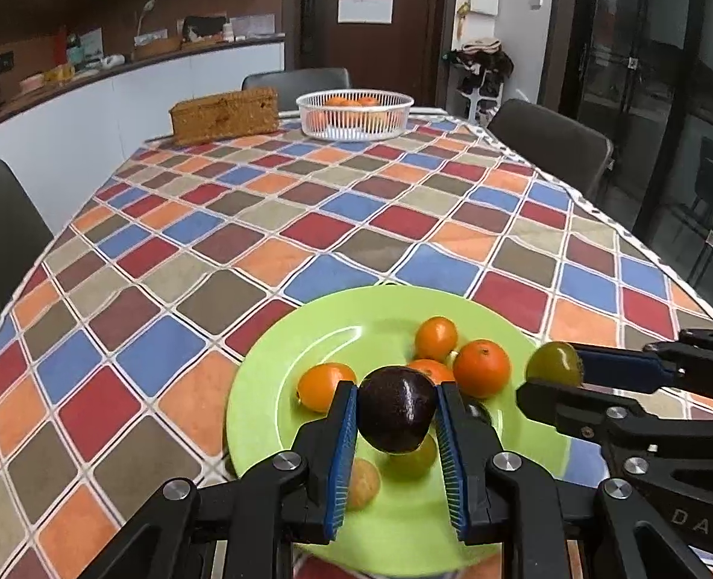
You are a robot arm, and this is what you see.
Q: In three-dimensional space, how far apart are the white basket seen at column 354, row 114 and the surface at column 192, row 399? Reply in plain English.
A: Somewhere around 62.4 cm.
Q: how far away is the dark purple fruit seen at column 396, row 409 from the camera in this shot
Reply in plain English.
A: Maybe 10.5 cm.
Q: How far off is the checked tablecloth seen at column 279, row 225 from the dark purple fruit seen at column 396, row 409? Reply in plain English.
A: Just about 36.1 cm.
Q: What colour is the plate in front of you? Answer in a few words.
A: Bright lime green.
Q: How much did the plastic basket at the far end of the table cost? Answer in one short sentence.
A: I can't tell its price from a photo.
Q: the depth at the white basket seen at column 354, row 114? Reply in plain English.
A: That's 68.3 cm.
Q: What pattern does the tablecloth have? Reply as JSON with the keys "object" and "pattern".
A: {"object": "tablecloth", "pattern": "multicoloured diamond checks with pale lines between them"}
